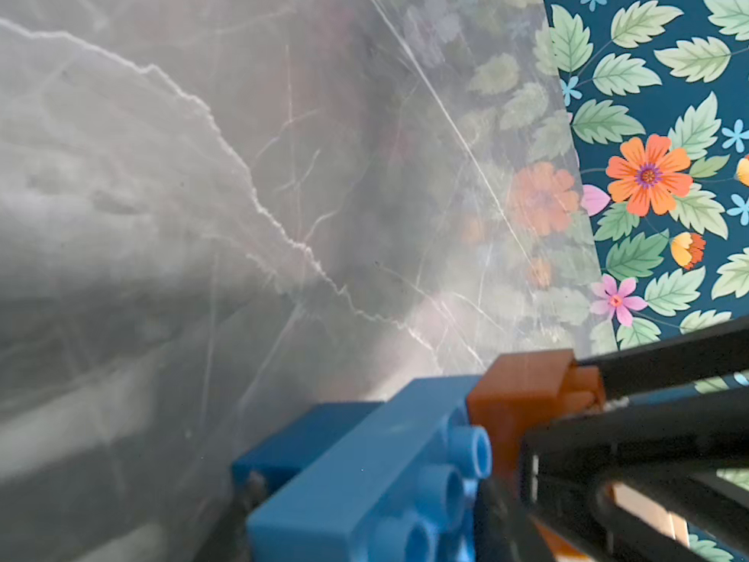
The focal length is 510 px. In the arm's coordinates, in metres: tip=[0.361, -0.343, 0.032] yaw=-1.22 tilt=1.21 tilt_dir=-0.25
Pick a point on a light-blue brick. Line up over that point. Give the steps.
Light-blue brick: pixel (369, 545)
Spot straight below the gripper: (379, 503)
Error right in the image ≈ -0.025 m
Error up in the image ≈ -0.002 m
Image right, in the arm's axes = (cos(yaw), sin(yaw)) = (cos(-1.22), sin(-1.22)) = (0.344, -0.939)
Image up, in the arm's axes = (-sin(yaw), cos(yaw)) = (0.939, 0.344)
Move = error right × image right + error up × image up = -0.025 × (0.344, -0.939) + (-0.002) × (0.939, 0.344) = (-0.010, 0.023) m
Target = tip + move = (0.361, -0.343) + (-0.010, 0.023) = (0.351, -0.320) m
Length of the move = √((-0.010)² + 0.023²) = 0.025 m
Lined up already (within 0.02 m)? 0.025 ≥ 0.02, so no
